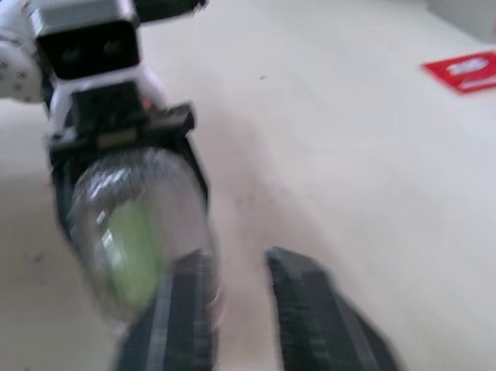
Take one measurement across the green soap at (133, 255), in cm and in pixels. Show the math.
Real size ≈ 1.7 cm
Edge pixels: (109, 262), (160, 249)
Size in pixels = √((160 − 109)² + (262 − 249)²) = 53 px
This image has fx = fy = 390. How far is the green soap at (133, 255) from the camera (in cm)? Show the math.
Distance from the camera = focal length × real size ÷ size in pixels = 390 × 1.7 ÷ 53 = 12.5 cm
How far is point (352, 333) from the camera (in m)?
0.066
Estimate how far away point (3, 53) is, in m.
0.247
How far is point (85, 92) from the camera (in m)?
0.190
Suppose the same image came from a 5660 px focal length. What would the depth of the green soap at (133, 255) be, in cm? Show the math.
Distance from the camera = focal length × real size ÷ size in pixels = 5660 × 1.7 ÷ 53 = 181.5 cm
